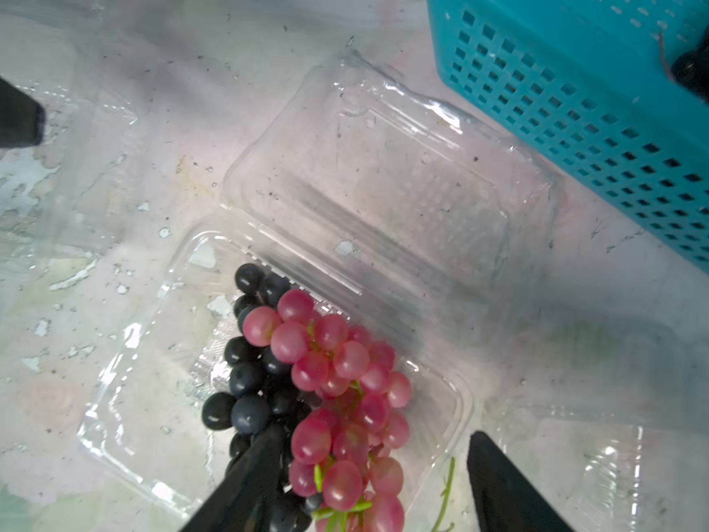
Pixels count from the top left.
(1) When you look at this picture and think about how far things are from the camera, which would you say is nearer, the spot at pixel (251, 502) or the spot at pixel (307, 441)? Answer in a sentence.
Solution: It looks like the spot at pixel (251, 502) is nearer.
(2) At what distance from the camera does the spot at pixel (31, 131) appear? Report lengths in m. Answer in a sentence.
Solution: That's 0.117 meters.
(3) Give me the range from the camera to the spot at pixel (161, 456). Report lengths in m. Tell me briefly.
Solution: Estimated at 0.208 meters.
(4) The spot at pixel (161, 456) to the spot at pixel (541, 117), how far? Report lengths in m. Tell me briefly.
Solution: Around 0.318 meters, point to point.
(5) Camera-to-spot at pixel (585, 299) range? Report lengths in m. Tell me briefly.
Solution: 0.198 meters, roughly.
